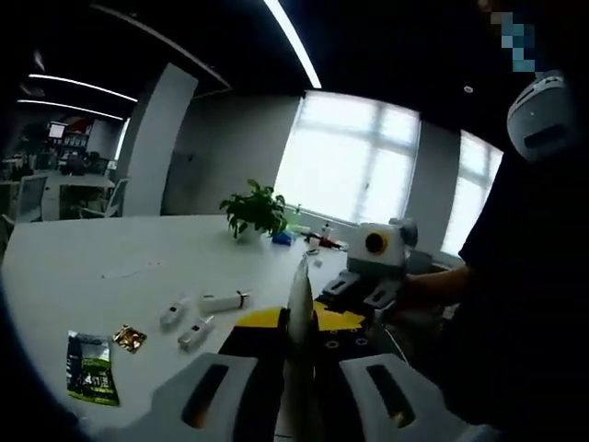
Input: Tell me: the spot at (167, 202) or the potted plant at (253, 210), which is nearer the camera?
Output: The potted plant at (253, 210)
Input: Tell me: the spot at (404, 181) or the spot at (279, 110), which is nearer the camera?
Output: The spot at (404, 181)
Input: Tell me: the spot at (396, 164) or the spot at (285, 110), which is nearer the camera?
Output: The spot at (396, 164)
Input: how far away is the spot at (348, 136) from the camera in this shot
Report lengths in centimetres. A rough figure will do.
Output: 243 centimetres
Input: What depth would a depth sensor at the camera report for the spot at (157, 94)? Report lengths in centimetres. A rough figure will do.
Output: 180 centimetres
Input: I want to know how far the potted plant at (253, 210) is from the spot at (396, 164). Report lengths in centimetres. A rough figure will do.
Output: 208 centimetres
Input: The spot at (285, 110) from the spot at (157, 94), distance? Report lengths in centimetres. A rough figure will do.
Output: 202 centimetres
